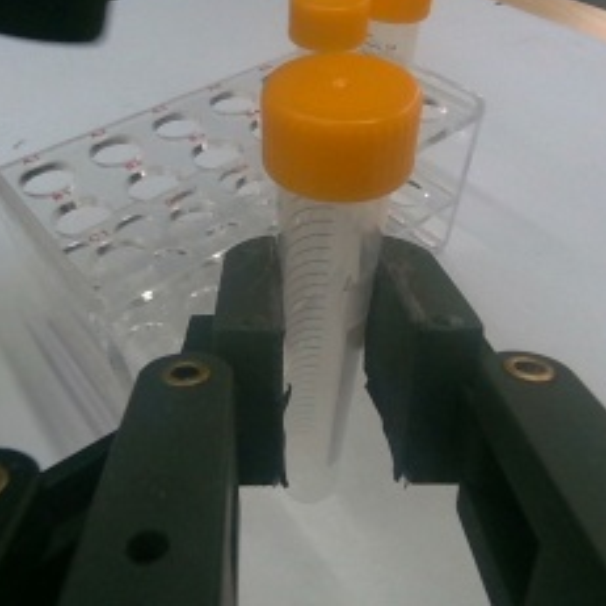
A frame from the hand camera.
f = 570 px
Side to side, the width of the orange cap @ column 342, row 98 is about 1.7 cm.
For the orange-capped tube @ column 339, row 35 versus the orange cap @ column 342, row 98, closer to the camera is the orange cap.
